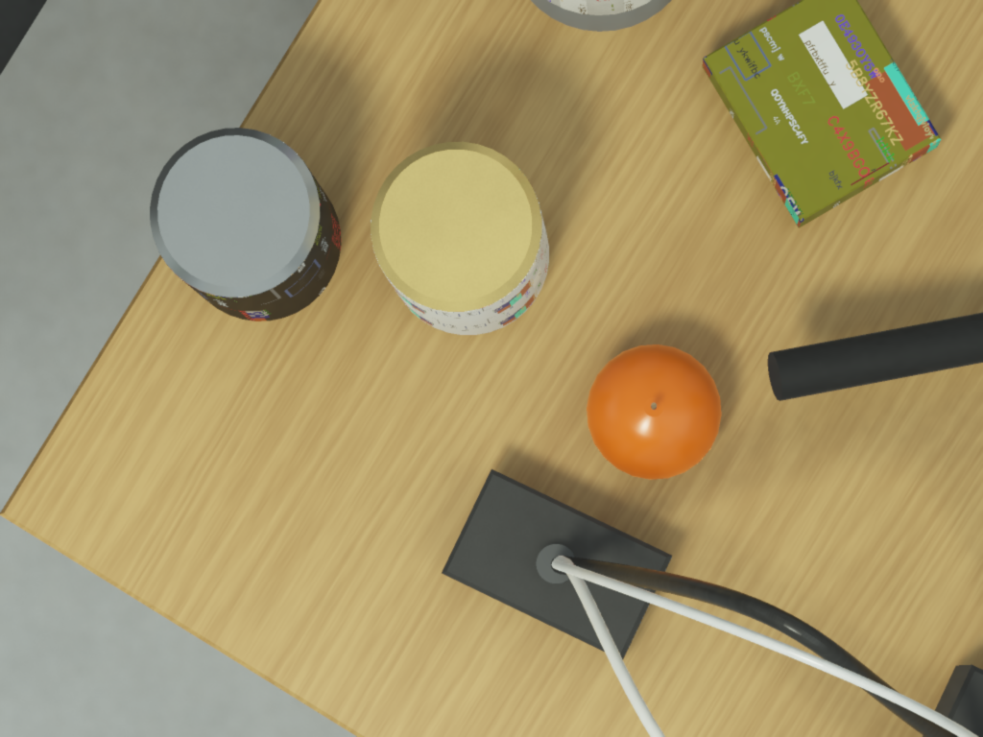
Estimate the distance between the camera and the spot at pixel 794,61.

1.57 meters

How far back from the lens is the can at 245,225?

1.50 meters

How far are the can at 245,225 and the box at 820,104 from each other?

0.27 meters

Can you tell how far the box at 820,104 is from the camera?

1.57 meters

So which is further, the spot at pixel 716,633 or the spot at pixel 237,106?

the spot at pixel 237,106

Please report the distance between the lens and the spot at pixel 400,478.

1.59 meters

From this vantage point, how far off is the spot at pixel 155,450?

1.60 meters

